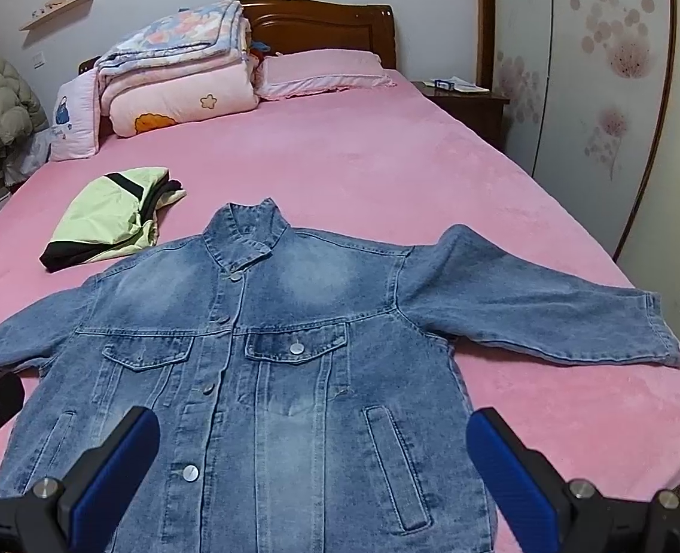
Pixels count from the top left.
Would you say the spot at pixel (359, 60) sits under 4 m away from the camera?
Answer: yes
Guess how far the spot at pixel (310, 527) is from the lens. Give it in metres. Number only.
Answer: 0.249
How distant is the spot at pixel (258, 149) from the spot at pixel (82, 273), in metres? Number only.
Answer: 0.587
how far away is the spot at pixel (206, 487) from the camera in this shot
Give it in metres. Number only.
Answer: 0.273
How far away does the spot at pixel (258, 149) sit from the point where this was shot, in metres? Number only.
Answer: 0.965
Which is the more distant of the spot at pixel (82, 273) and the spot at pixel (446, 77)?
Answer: spot at pixel (446, 77)
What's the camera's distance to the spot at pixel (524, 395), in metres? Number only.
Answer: 0.346
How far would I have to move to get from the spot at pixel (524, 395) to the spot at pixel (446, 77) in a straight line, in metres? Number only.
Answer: 2.082
